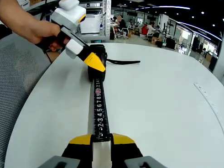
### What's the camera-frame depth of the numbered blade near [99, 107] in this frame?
approx. 0.155 m

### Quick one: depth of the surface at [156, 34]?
approx. 3.929 m

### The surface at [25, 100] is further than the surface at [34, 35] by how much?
approx. 0.042 m

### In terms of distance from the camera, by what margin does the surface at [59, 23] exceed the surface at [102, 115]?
approx. 0.027 m

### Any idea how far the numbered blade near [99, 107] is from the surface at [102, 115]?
approx. 0.018 m

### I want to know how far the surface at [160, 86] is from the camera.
approx. 0.257 m

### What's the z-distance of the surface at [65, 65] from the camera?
approx. 0.325 m

